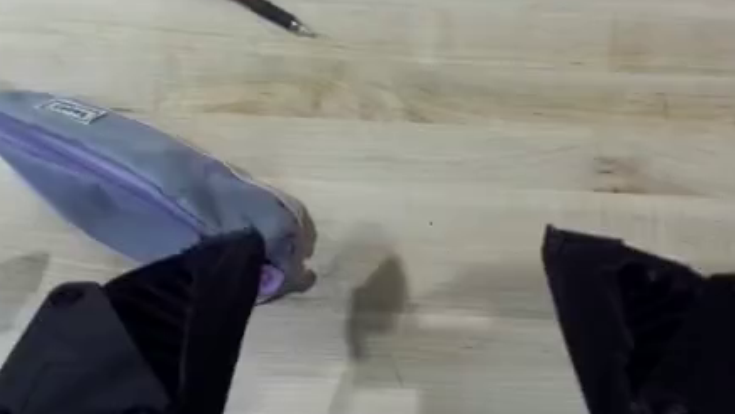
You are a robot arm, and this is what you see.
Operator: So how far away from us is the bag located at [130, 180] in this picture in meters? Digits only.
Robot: 0.351
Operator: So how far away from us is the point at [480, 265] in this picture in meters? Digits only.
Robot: 0.425
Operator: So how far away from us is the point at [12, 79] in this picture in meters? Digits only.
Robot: 0.475
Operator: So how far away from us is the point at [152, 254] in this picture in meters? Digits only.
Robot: 0.403
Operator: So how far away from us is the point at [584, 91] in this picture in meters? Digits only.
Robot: 0.441
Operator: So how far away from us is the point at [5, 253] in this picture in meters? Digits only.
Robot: 0.452
